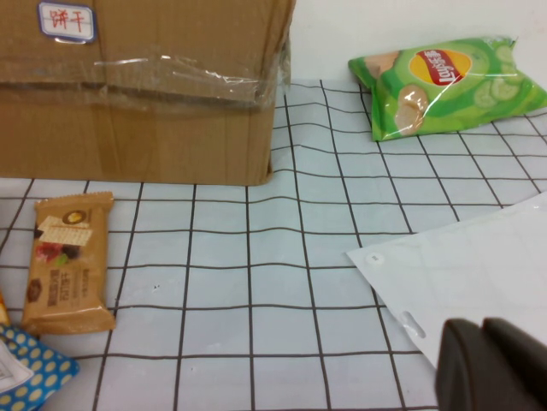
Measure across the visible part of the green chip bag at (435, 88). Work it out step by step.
Actual size ≈ 15.8 cm
Opposite edges: (373, 100), (521, 73)
Apparent size = √((521 - 373)² + (100 - 73)²) = 150 px
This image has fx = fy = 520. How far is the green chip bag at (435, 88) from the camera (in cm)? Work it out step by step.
Distance = focal length × actual size / apparent size = 520 × 15.8 / 150 = 54.8 cm
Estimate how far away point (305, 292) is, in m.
0.397
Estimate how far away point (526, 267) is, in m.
0.435
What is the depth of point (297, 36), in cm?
58.7
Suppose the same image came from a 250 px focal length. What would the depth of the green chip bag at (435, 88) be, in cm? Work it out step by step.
Distance = focal length × actual size / apparent size = 250 × 15.8 / 150 = 26.3 cm
